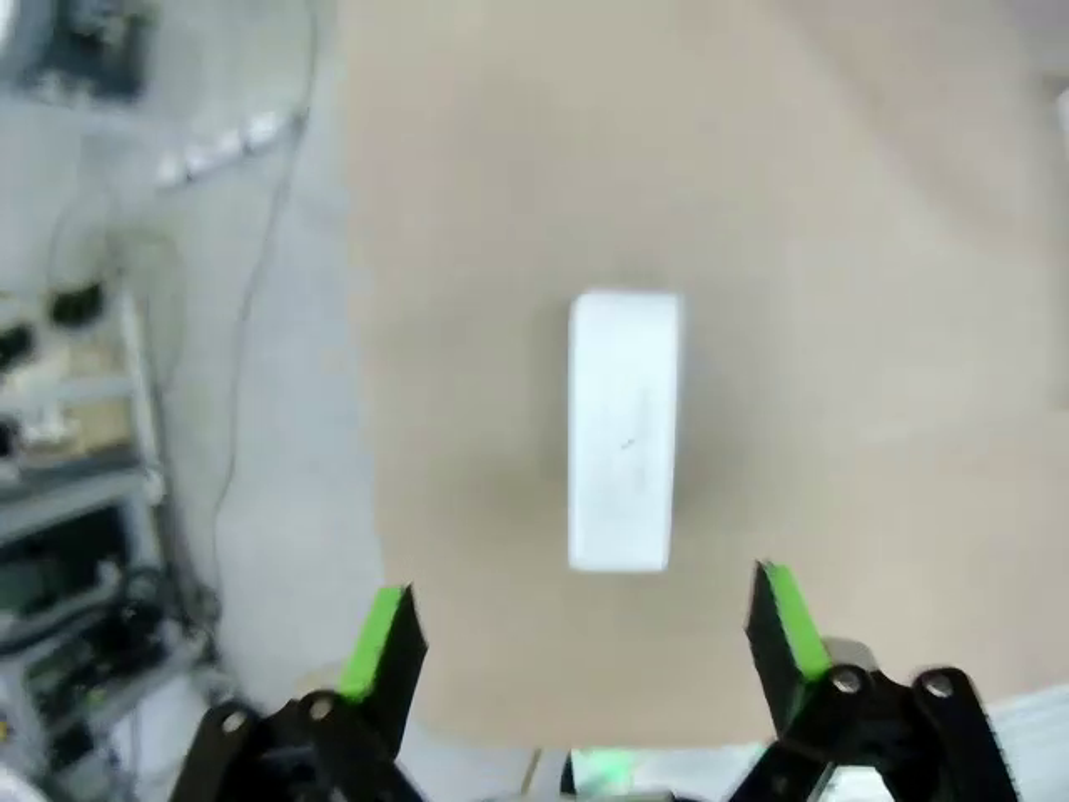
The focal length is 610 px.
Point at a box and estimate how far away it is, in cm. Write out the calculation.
Position in the image: (625, 430)
Opposite edges: (615, 570), (626, 291)
Size in the image = sqrt((626 - 615)**2 + (570 - 291)**2) = 279 px
True size ~ 13.4 cm
Distance = focal length * true size / size in the image = 610 * 13.4 / 279 = 29.3 cm
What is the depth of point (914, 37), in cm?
26.6
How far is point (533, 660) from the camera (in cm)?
38.5
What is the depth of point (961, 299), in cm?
28.9
